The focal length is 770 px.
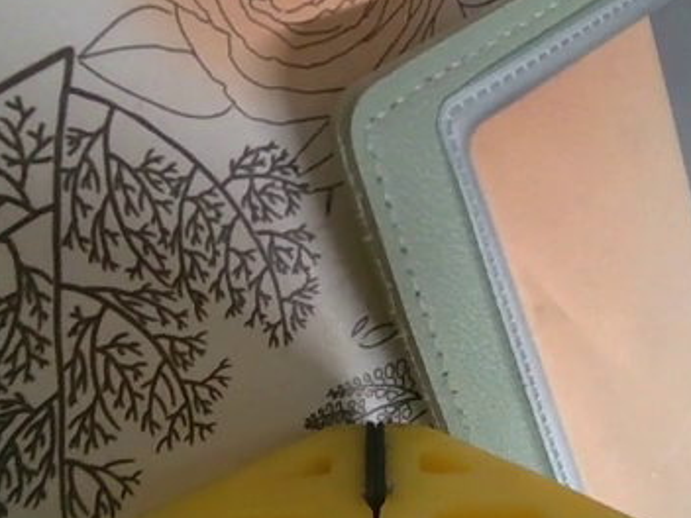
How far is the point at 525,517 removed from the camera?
0.236ft

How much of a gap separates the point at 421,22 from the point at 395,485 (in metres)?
0.052

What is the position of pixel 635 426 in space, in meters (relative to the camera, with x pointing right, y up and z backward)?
(0.043, -0.025, -0.115)

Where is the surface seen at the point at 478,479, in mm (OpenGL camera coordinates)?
(13, -22, -77)

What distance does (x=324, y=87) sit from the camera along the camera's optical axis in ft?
0.278

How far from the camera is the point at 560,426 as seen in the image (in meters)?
0.106

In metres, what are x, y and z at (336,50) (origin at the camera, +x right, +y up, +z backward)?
(-0.001, 0.024, -0.084)

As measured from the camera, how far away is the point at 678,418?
0.395 ft

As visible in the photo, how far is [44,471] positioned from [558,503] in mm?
50

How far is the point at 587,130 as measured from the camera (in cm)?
9.8

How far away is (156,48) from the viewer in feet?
0.242

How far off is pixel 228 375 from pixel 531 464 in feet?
0.145

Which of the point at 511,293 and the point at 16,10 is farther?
the point at 511,293

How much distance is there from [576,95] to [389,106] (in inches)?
1.10

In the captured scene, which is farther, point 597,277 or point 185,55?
point 597,277

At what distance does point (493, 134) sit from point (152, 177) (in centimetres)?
4.0

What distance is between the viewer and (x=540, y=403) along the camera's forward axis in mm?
103

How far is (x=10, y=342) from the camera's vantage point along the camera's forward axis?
0.074 m

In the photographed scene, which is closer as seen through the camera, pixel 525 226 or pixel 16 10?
pixel 16 10

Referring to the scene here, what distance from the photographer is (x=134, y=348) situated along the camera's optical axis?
80 mm

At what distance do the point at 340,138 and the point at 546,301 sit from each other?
1.40 inches
